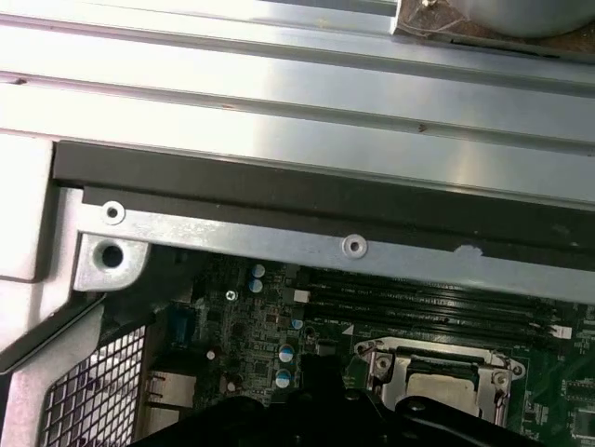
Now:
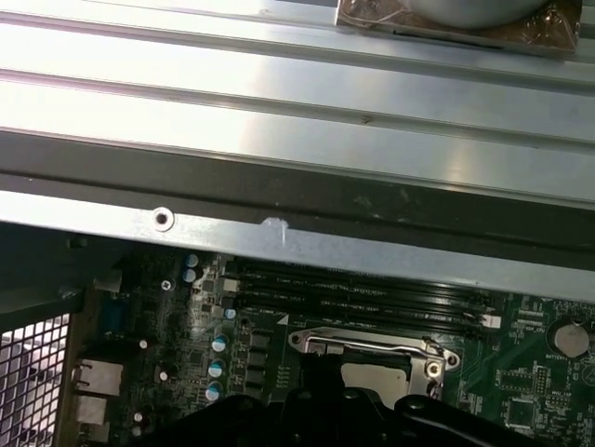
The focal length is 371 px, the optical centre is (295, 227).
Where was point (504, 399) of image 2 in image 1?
[570, 410]
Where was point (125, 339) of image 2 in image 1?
[188, 349]
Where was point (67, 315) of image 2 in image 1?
[143, 327]
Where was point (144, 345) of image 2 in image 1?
[211, 356]
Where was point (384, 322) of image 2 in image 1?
[449, 332]
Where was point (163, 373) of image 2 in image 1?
[230, 384]
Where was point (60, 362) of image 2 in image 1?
[137, 375]
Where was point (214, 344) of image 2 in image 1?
[281, 354]
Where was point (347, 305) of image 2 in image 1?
[412, 315]
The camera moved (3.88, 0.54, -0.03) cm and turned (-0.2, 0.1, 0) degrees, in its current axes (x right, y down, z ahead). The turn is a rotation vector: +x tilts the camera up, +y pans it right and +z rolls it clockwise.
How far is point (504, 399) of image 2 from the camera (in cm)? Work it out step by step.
Match in image 1: (570, 410)
Lens distortion: small
Without the rotation = (570, 410) rotated by (0.2, -0.1, 0) degrees = (569, 408)
Disparity in x = 569 - 504 = 65 px
Pixels from centre = 569 - 295 = 274 px
Depth = (focal length * move right - pixels from centre * move ahead) / disparity = (371 * 3.88 - 274 * (-0.03)) / 65 = (1439.48 - (-8.22)) / 65 = 1447.7 / 65 = 22.3 cm
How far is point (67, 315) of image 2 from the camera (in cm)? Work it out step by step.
Match in image 1: (143, 327)
Lens distortion: small
Without the rotation = (143, 327) rotated by (0.2, -0.1, 0) degrees = (142, 326)
Disparity in x = 142 - 67 = 75 px
Pixels from centre = 142 - 295 = -153 px
Depth = (focal length * move right - pixels from centre * move ahead) / disparity = (371 * 3.88 - (-153) * (-0.03)) / 75 = (1439.48 - 4.59) / 75 = 1434.89 / 75 = 19.1 cm
